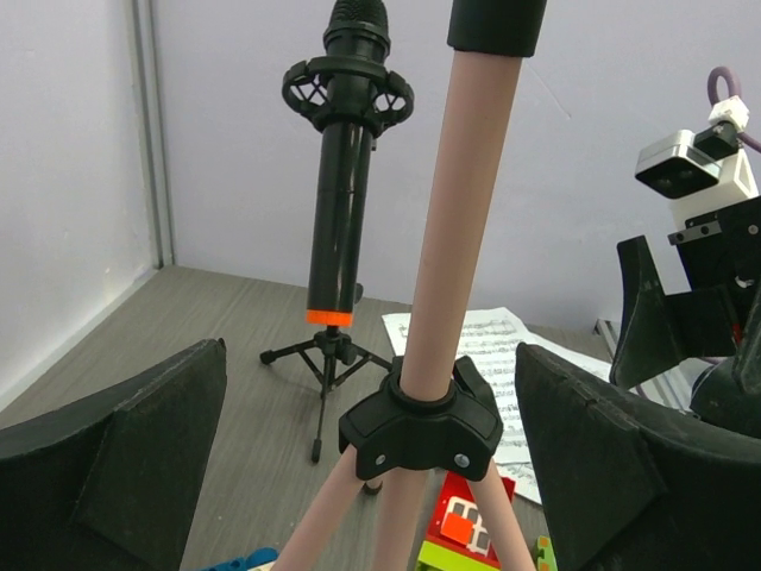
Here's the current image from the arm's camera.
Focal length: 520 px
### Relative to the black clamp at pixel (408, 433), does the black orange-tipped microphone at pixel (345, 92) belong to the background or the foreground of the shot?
the background

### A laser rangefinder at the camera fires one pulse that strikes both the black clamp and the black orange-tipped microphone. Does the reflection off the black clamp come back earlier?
yes

